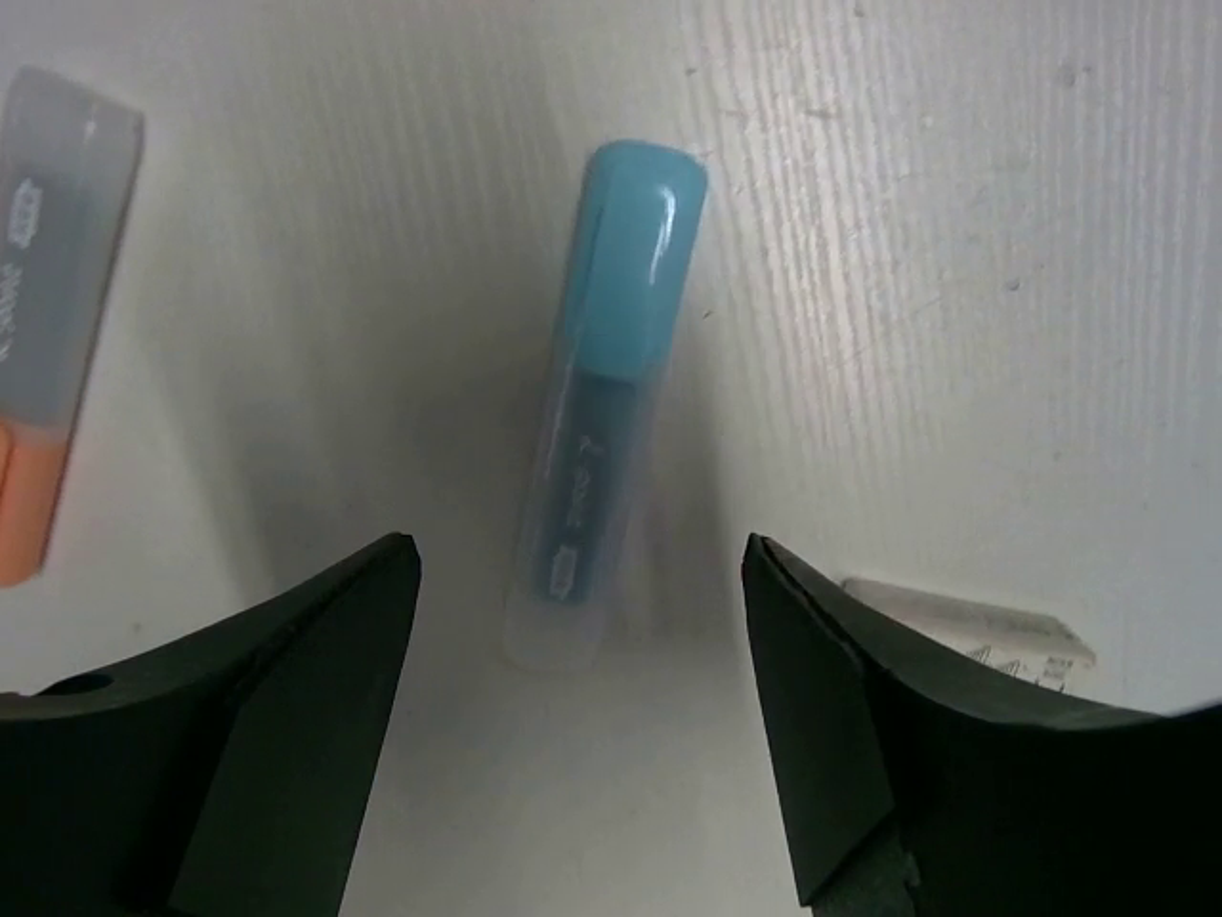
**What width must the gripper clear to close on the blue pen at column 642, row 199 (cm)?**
2.4 cm

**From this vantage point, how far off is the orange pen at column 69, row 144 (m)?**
0.156 m

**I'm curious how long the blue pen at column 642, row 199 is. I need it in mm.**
126 mm

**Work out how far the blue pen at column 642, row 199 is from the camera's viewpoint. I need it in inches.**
5.8 in

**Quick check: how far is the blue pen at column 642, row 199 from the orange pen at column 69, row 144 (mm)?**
121 mm

